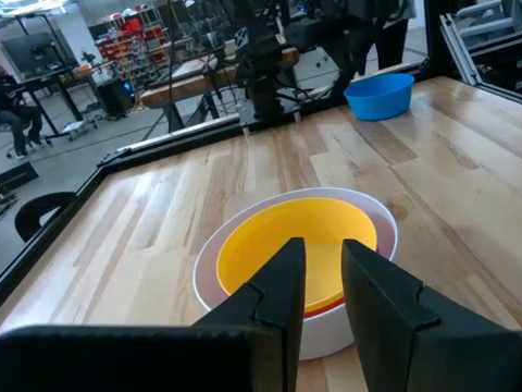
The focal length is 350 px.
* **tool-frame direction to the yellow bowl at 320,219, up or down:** down
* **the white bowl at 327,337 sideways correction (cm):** right 1.2
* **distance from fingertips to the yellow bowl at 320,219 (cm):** 19.7
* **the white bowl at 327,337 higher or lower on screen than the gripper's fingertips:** lower
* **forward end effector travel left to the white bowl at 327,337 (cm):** 8.8
